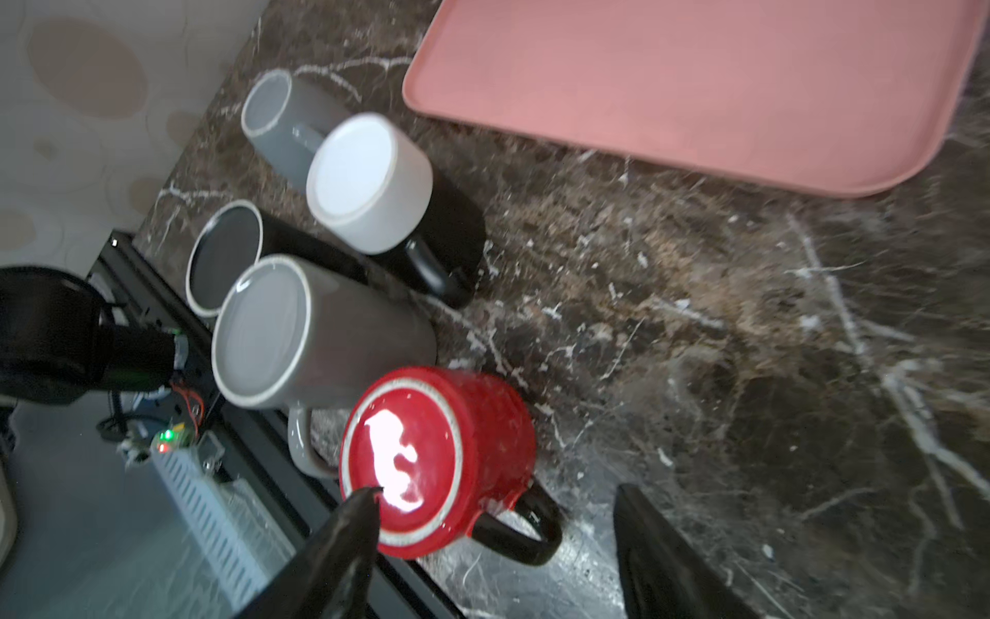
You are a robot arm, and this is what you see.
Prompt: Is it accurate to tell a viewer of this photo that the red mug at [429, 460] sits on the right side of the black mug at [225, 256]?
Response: yes

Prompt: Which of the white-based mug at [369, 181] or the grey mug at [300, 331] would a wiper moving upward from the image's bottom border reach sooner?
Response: the grey mug

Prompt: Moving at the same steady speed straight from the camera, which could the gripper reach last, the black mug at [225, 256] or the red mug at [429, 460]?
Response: the black mug

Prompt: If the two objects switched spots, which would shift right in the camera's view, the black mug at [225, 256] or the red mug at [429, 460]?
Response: the black mug

